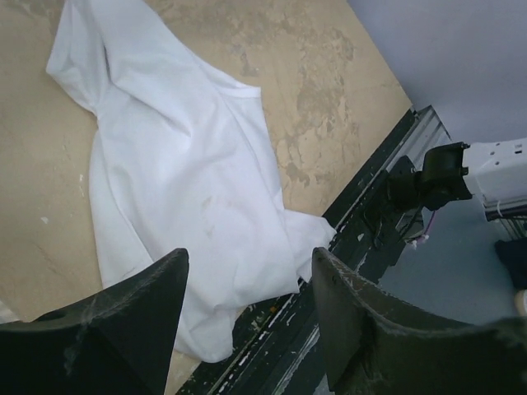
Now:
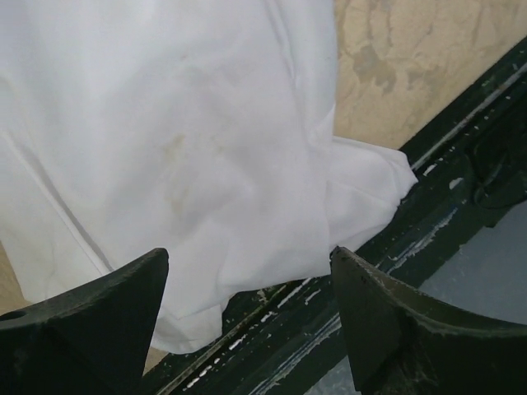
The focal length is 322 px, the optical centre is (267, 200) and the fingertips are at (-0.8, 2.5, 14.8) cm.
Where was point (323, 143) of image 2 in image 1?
[280, 207]
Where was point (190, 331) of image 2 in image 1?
[211, 346]
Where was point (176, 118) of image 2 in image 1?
[207, 188]
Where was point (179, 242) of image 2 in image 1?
[210, 256]
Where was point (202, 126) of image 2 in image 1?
[220, 192]
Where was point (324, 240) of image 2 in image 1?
[291, 262]
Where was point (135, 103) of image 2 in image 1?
[187, 181]
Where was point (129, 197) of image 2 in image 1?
[184, 229]
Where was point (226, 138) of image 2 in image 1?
[232, 198]
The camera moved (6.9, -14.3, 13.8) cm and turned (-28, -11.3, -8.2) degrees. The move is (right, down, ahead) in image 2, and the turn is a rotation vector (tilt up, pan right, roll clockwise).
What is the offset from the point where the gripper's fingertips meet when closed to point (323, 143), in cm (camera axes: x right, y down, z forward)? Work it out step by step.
In image 1: (280, 207)
Lens distortion: small
Without the rotation = (280, 207) rotated by (28, 11.3, 8.2) degrees = (363, 43)
Parallax in y = 43 - 143 = -100 px
Pixels from centre = 43 - 200 = -157 px
Depth = (focal length · move down - pixels from centre · move ahead) / parallax = (322 · (-14.3) - (-157) · 13.8) / (-100) = (-4604.6 - (-2166.6)) / (-100) = -2438 / (-100) = 24.4 cm
Right of the camera = (x - centre x) · depth / focal length = (323 - 267) · 24.4 / 322 = 4.2 cm
Down from the camera = (y - centre y) · depth / focal length = (143 - 200) · 24.4 / 322 = -4.3 cm
From the fingertips = (right, down, depth) - fingertips = (4.2, -4.3, 24.4) - (-0.8, 2.5, 14.8) = (5.0, -6.8, 9.6) cm
Between the fingers? no
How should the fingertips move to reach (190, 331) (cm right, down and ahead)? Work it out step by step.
In image 1: (211, 346)
Lens distortion: small
Without the rotation = (211, 346) rotated by (28, 11.3, 8.2) degrees = (271, 175)
Parallax in y = 175 - 331 = -156 px
Pixels from centre = 175 - 200 = -25 px
Depth = (focal length · move down - pixels from centre · move ahead) / parallax = (322 · (-14.3) - (-25) · 13.8) / (-156) = (-4604.6 - (-345)) / (-156) = -4259.6 / (-156) = 27.3 cm
Right of the camera = (x - centre x) · depth / focal length = (190 - 267) · 27.3 / 322 = -6.5 cm
Down from the camera = (y - centre y) · depth / focal length = (331 - 200) · 27.3 / 322 = 11.1 cm
From the fingertips = (right, down, depth) - fingertips = (-6.5, 11.1, 27.3) - (-0.8, 2.5, 14.8) = (-5.7, 8.6, 12.5) cm
Between the fingers? no
